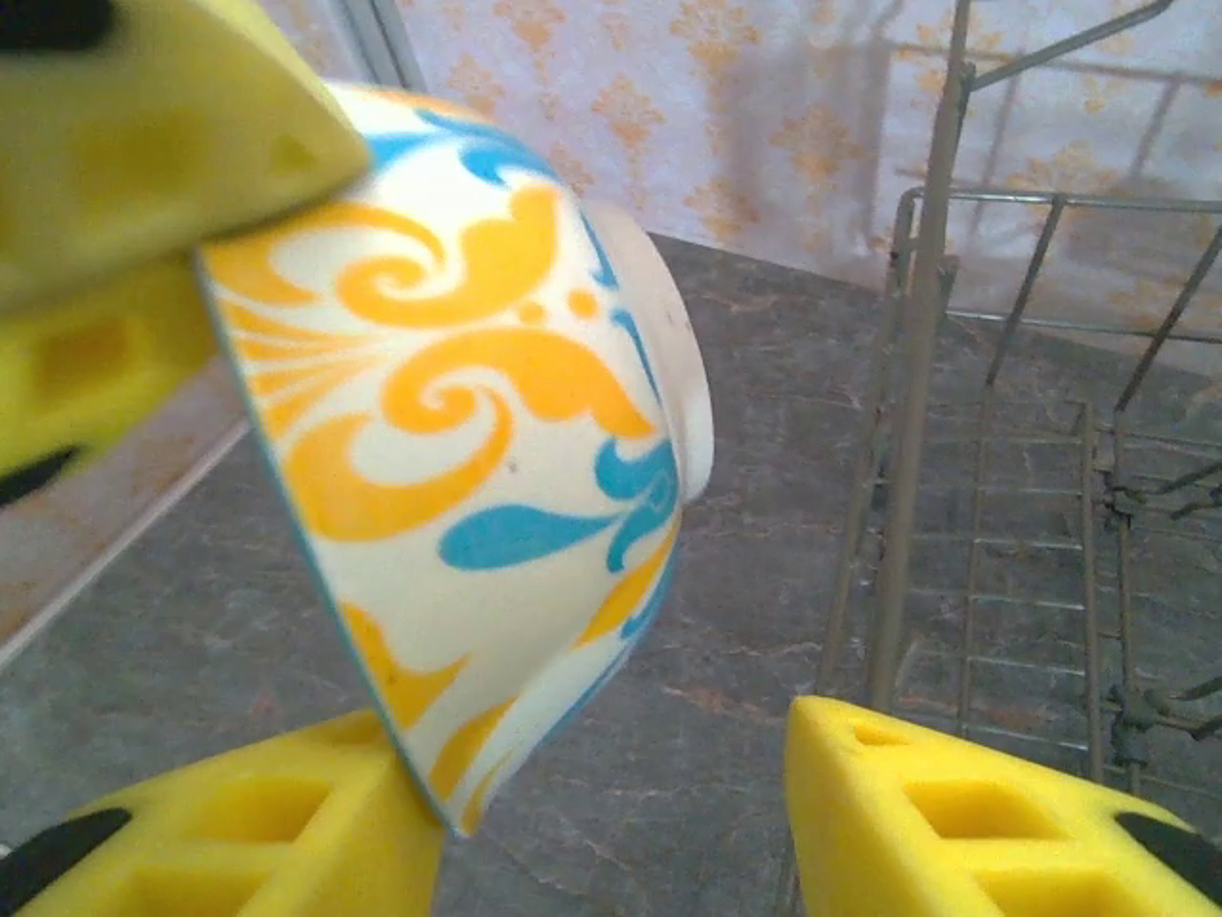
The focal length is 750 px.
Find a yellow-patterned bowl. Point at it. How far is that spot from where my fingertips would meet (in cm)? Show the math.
Where the fingertips would meet: at (621, 733), depth: about 9.3 cm
Yellow-patterned bowl: at (461, 342), depth: about 7.3 cm
Ahead = object depth - fingertip depth = 7.3 - 9.3 = -2.0 cm
Right of the fingertips: about -1.6 cm
Down from the fingertips: about -4.6 cm
Straight-line distance = sqrt(ahead^2 + right^2 + down^2) = sqrt((-2.0)^2 + (-1.6)^2 + (-4.6)^2) = 5.3 cm
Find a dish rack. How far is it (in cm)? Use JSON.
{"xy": [1028, 593], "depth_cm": 37.3}
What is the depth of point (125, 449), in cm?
53.4
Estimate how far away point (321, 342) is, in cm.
6.6
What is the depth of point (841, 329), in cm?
50.2
